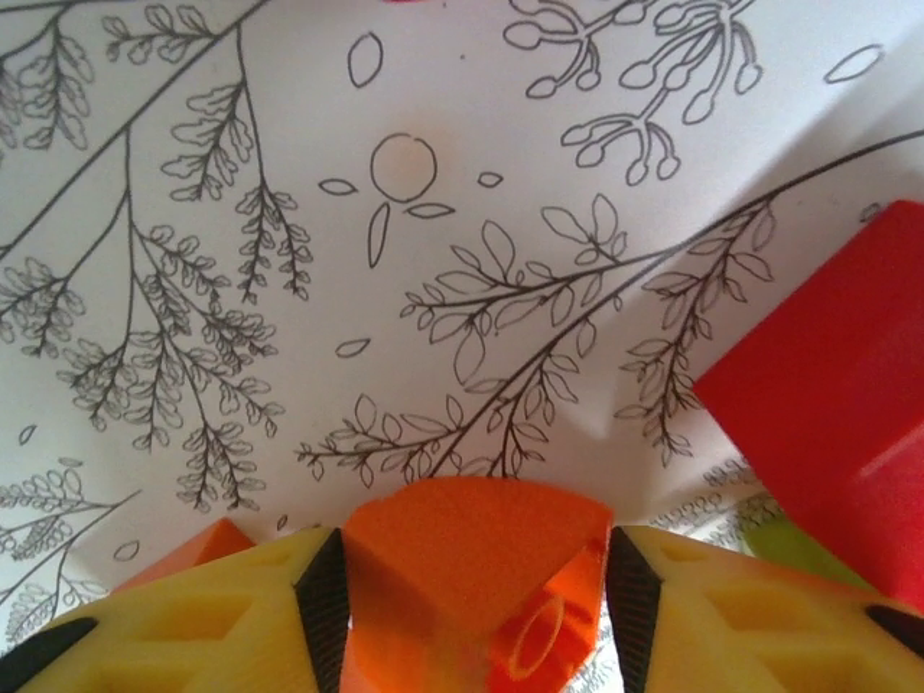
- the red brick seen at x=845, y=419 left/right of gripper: right
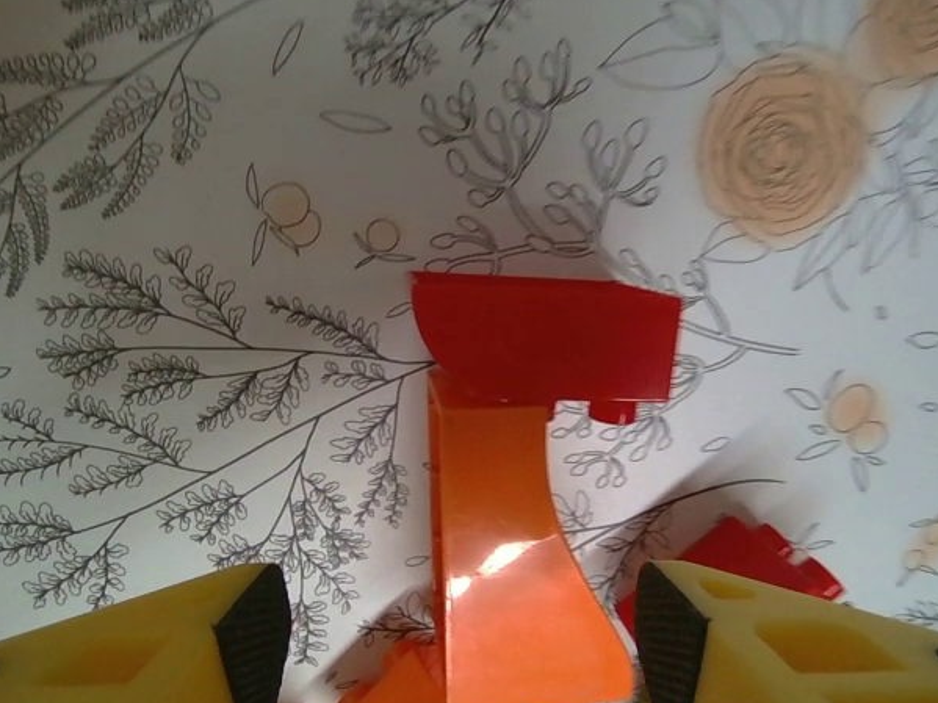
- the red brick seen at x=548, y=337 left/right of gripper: right
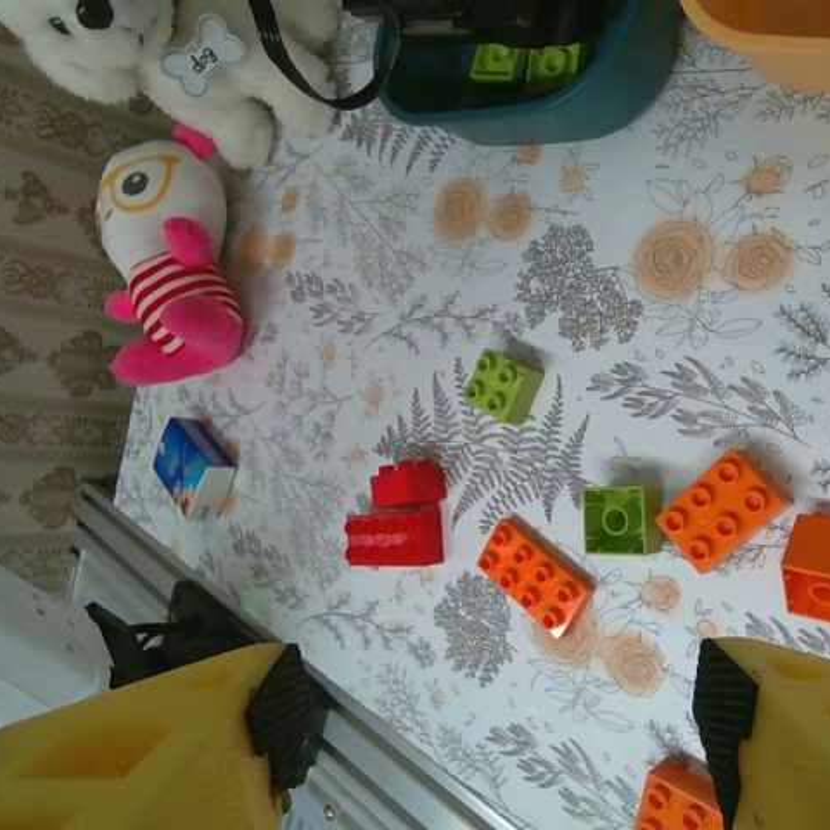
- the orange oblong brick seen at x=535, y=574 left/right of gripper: right
